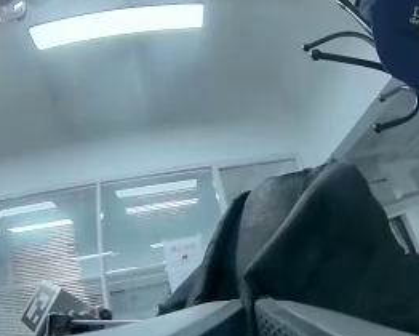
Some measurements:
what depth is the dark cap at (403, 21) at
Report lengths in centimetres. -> 25.8 cm
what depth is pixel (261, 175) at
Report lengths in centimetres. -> 242.8 cm
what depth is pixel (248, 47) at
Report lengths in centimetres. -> 243.3 cm
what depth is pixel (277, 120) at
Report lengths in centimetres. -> 279.8 cm
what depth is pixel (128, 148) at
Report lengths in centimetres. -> 241.4 cm
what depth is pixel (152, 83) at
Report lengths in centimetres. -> 249.3 cm
